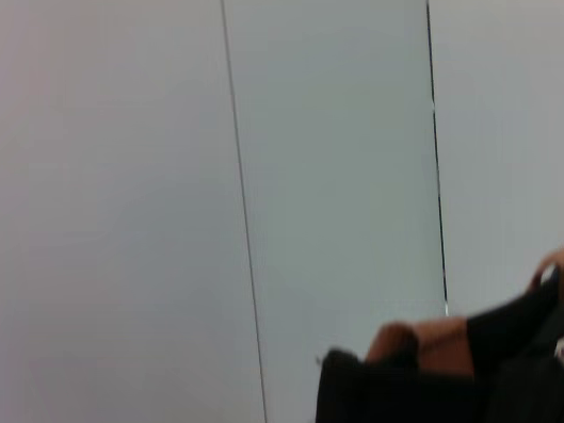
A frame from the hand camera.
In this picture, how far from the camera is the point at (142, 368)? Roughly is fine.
Roughly 0.44 meters.
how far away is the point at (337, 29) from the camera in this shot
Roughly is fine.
Roughly 0.64 meters.
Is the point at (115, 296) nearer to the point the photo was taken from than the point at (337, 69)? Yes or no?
Yes.
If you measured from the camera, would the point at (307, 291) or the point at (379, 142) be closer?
The point at (307, 291).
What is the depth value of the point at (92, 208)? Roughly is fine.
Roughly 0.41 meters.
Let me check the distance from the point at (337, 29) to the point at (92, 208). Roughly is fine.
Roughly 0.34 meters.
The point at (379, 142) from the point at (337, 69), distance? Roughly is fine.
Roughly 0.11 meters.
